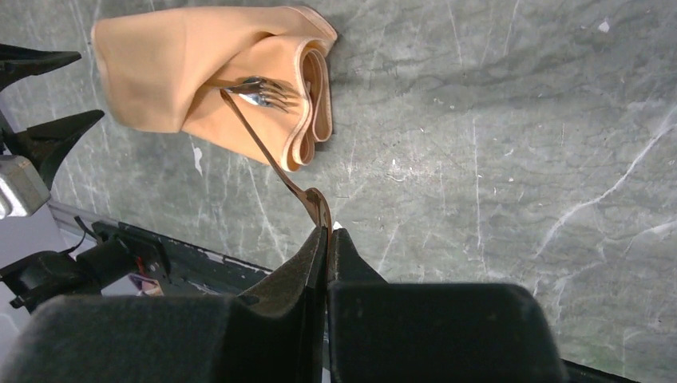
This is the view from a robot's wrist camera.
[request] Figure out the depth difference between pixel (212, 143) and the closer pixel (343, 87)
Give it in mm. Number only.
[reply] 101
[request] What's the range from the camera to pixel (156, 116)? Give it in mm. Number only.
[reply] 337
[request] Tell me the distance from the viewpoint to pixel (445, 39). Give it in mm. Number only.
[reply] 197
